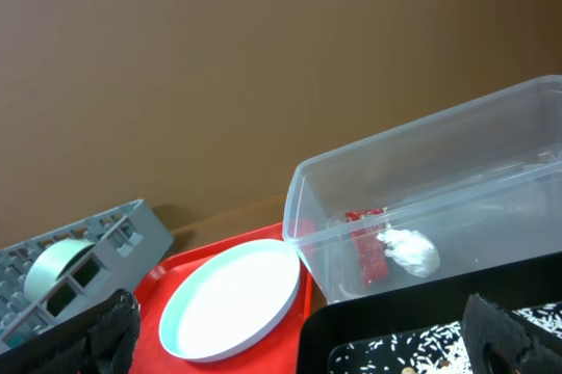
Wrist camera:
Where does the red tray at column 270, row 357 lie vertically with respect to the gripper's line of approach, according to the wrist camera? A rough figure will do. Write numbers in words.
Twenty-one centimetres down
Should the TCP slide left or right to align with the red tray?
Left
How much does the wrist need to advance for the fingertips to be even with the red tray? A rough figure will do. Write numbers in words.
Fifteen centimetres
